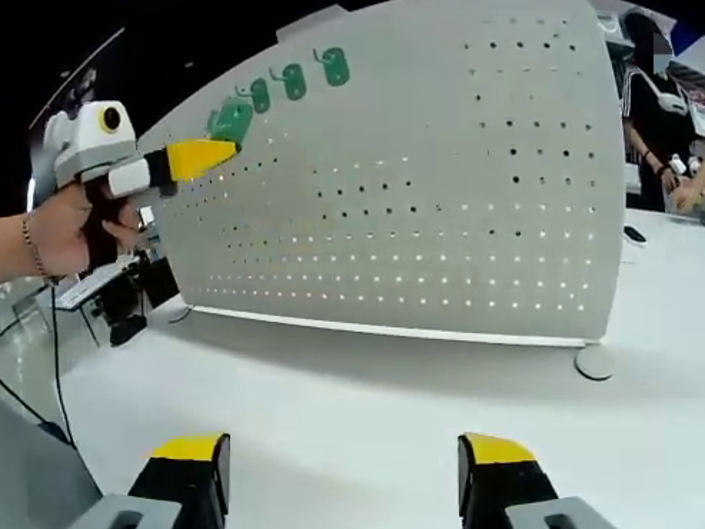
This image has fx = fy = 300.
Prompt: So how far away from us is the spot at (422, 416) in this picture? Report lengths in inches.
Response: 9.4 inches

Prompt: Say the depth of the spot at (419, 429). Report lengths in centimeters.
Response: 22.4 centimeters

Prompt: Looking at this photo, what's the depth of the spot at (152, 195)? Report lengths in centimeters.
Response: 19.7 centimeters

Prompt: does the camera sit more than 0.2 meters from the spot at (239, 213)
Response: Yes

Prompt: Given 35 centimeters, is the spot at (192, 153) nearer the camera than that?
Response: Yes

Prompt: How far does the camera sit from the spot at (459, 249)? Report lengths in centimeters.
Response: 29.3 centimeters

